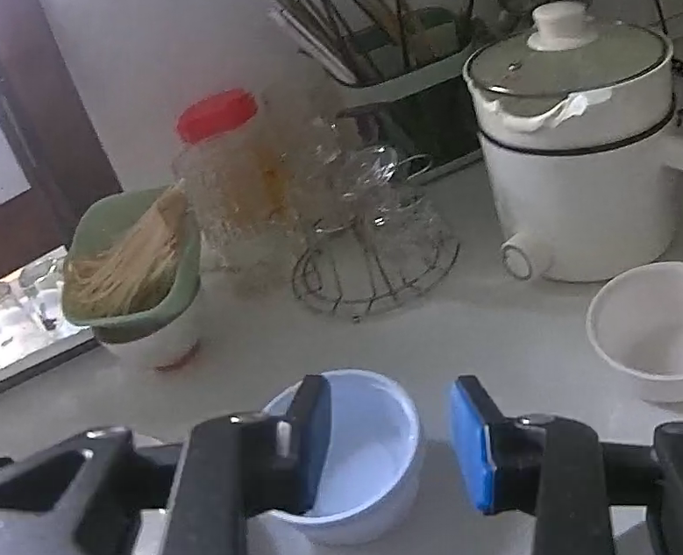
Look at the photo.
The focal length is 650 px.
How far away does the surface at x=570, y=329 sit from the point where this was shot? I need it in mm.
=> The surface at x=570, y=329 sits about 488 mm away.
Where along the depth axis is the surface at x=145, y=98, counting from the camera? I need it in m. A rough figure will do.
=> Looks like 0.71 m.
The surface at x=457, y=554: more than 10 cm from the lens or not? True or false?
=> True.
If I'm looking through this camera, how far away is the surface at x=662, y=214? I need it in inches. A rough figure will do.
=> Somewhere near 19 in.
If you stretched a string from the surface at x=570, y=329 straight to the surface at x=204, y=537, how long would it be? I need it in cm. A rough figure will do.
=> About 47 cm, straight-line.
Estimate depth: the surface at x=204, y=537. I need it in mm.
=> I'd say 65 mm.
